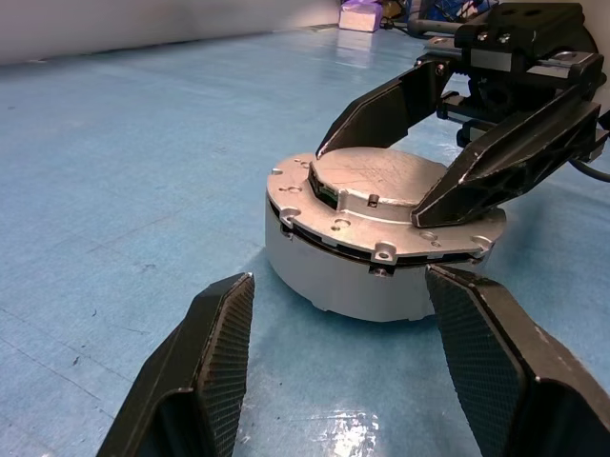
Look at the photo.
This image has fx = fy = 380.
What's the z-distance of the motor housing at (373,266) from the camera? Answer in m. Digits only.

0.120

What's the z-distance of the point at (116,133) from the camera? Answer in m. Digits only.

0.287

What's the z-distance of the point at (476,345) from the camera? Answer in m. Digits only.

0.077

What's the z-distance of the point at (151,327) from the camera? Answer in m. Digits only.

0.137

